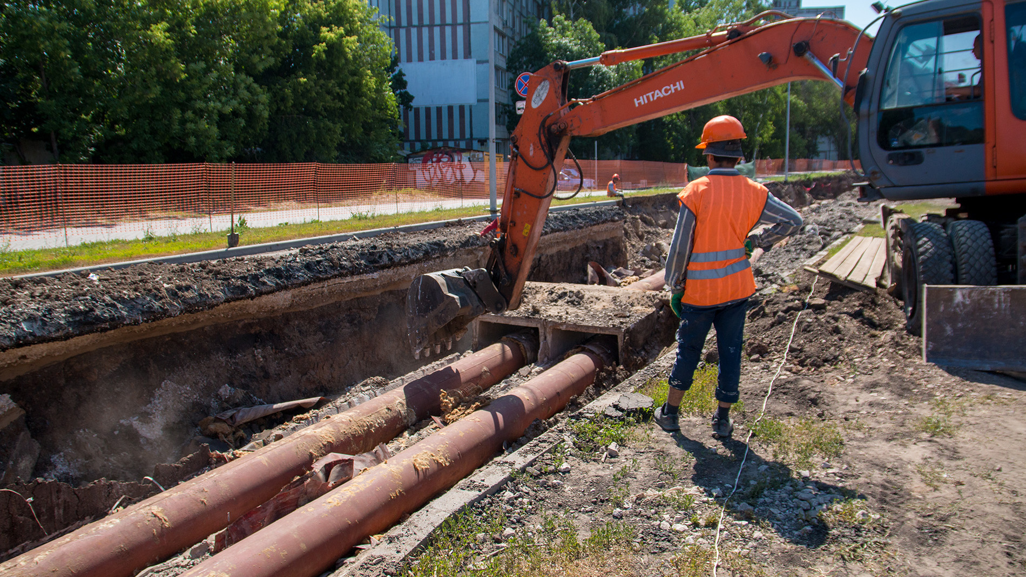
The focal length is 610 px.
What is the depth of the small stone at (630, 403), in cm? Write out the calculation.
Opposite edges: (612, 404), (653, 399)
True span ≈ 30.7 cm
Apparent span = √((653 − 612)² + (404 − 399)²) = 41 px
Depth = focal length × true span / apparent span = 610 × 30.7 / 41 = 456.8 cm
